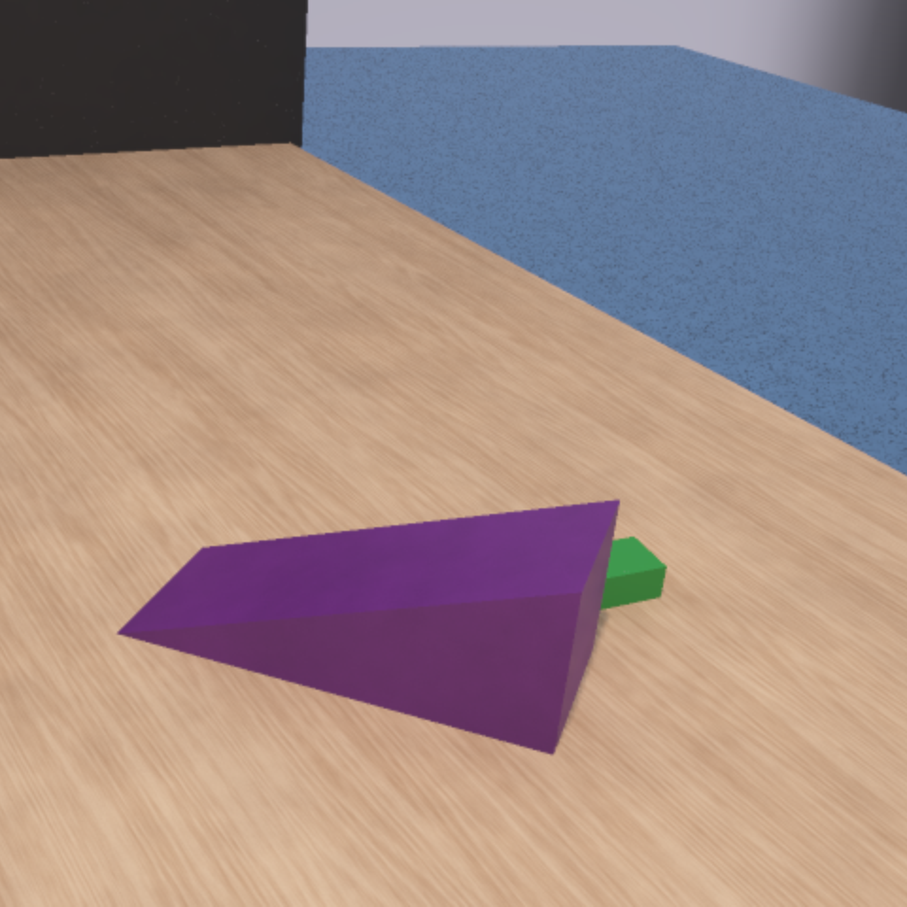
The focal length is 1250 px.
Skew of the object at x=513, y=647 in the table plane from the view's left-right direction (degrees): 18
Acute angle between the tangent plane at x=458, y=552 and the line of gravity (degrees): 68
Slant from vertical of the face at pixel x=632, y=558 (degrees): 90
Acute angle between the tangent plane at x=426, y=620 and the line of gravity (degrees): 0
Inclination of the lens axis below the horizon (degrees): 27
